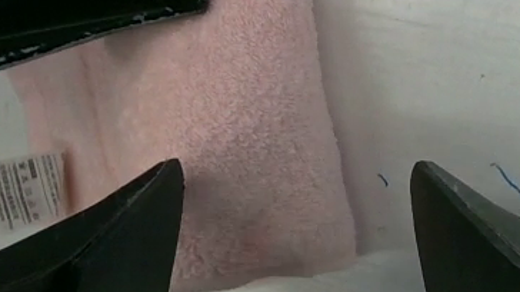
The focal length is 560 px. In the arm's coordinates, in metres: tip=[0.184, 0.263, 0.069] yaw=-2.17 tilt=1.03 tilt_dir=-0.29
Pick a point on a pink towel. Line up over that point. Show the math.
Pink towel: pixel (215, 90)
Going straight down, the gripper lands at: (323, 173)
Error right in the picture ≈ -0.023 m
Error up in the picture ≈ 0.023 m
Picture right, in the arm's axes = (cos(yaw), sin(yaw)) = (cos(-2.17), sin(-2.17)) = (-0.564, -0.826)
Picture up, in the arm's axes = (-sin(yaw), cos(yaw)) = (0.826, -0.564)
Move = error right × picture right + error up × picture up = -0.023 × (-0.564, -0.826) + 0.023 × (0.826, -0.564) = (0.032, 0.006) m
Goal = tip + move = (0.184, 0.263) + (0.032, 0.006) = (0.216, 0.269) m
Length of the move = √(0.032² + 0.006²) = 0.033 m
Lined up before moving (within 0.02 m)? 0.033 ≥ 0.02, so no
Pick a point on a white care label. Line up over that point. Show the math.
White care label: pixel (25, 185)
Going straight down, the gripper lands at: (323, 173)
Error right in the picture ≈ -0.135 m
Error up in the picture ≈ -0.008 m
Picture right, in the arm's axes = (cos(yaw), sin(yaw)) = (cos(-2.17), sin(-2.17)) = (-0.564, -0.826)
Picture up, in the arm's axes = (-sin(yaw), cos(yaw)) = (0.826, -0.564)
Move = error right × picture right + error up × picture up = -0.135 × (-0.564, -0.826) + (-0.008) × (0.826, -0.564) = (0.070, 0.116) m
Goal = tip + move = (0.184, 0.263) + (0.070, 0.116) = (0.254, 0.379) m
Length of the move = √(0.070² + 0.116²) = 0.135 m
Lined up before moving (within 0.02 m)? 0.135 ≥ 0.02, so no
